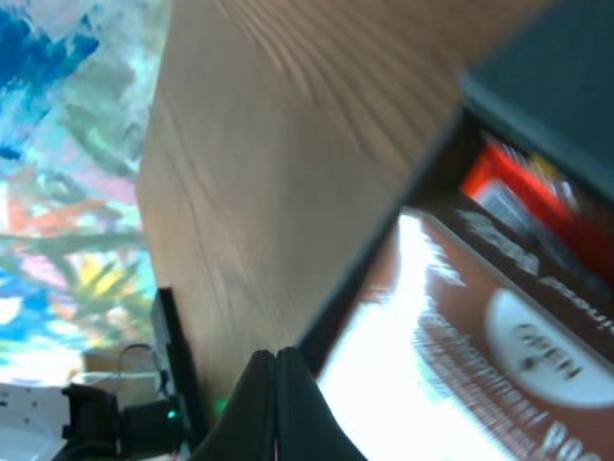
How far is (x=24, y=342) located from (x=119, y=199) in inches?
30.12

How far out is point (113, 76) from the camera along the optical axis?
3.247 ft

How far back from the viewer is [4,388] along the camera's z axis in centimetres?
36.6

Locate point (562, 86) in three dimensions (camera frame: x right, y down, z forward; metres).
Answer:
(0.063, -0.036, 0.108)

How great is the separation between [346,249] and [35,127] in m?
1.04

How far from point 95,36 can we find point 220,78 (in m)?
0.62

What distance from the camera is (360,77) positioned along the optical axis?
0.930 feet

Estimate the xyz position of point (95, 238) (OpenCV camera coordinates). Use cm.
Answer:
(-69.7, 2.8, 130.6)

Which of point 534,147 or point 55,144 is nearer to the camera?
point 534,147

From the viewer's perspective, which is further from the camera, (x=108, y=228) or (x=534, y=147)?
(x=108, y=228)

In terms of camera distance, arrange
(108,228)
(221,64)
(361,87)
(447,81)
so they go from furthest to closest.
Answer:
(108,228) > (221,64) > (361,87) > (447,81)

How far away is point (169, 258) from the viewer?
64.4 cm

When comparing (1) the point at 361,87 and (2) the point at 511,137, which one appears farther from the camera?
(1) the point at 361,87

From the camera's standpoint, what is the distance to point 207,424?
48.2cm

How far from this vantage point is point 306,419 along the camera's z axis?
2.58 inches

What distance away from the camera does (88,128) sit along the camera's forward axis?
1.05m

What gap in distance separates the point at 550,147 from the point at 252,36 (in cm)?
38.3

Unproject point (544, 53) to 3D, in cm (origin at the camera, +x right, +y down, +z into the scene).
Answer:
(6.2, -4.7, 11.4)

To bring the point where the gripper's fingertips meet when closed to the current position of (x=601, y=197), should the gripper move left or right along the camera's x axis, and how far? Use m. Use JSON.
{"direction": "right", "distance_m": 0.073}

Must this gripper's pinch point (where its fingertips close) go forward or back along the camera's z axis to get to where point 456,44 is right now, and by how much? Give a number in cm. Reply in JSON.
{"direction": "forward", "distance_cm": 12.7}

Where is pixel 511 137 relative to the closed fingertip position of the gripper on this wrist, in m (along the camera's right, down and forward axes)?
(0.063, -0.059, 0.020)

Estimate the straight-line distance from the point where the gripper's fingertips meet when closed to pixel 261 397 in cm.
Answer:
2.4

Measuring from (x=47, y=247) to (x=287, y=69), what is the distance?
121.7cm

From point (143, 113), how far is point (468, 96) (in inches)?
44.18

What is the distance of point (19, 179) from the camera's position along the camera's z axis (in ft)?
3.49

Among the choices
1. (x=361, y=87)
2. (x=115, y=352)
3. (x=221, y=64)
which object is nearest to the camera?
(x=361, y=87)

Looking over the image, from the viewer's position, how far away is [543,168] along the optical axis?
4.30 inches
